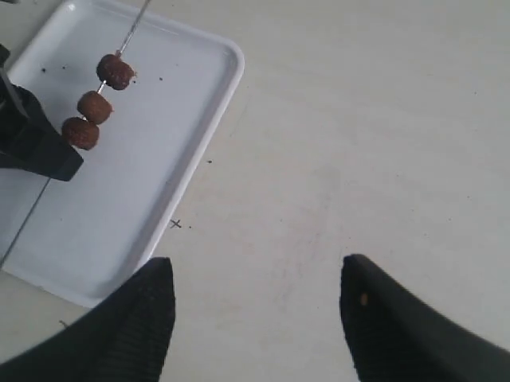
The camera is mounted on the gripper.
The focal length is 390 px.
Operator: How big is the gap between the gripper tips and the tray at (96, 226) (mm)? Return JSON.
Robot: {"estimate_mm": 235}
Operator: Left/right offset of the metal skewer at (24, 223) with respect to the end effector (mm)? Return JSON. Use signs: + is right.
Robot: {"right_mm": -183}
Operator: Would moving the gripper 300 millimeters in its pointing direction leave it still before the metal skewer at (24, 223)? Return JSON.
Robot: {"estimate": false}
